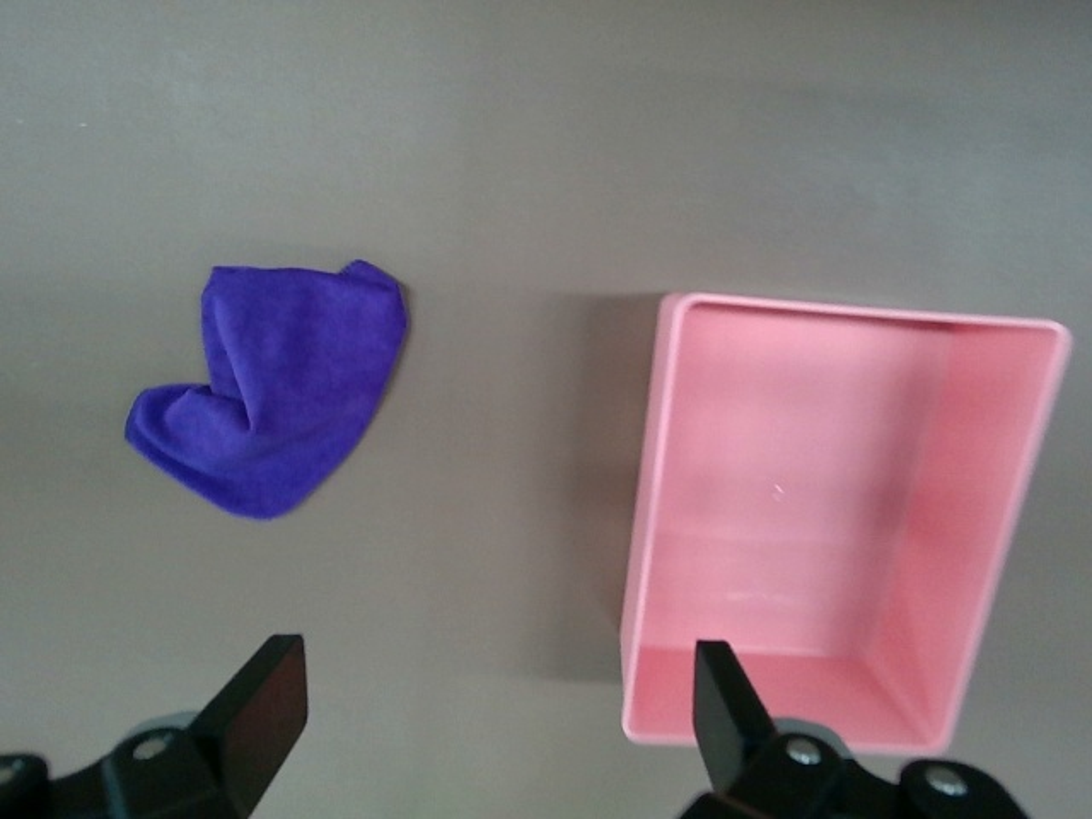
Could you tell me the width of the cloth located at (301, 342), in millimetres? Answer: 133 millimetres.
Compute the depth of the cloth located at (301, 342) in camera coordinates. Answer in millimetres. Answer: 463 millimetres.
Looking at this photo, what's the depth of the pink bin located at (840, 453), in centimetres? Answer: 51.2 centimetres.
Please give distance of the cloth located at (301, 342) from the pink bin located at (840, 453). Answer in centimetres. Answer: 41.2 centimetres.
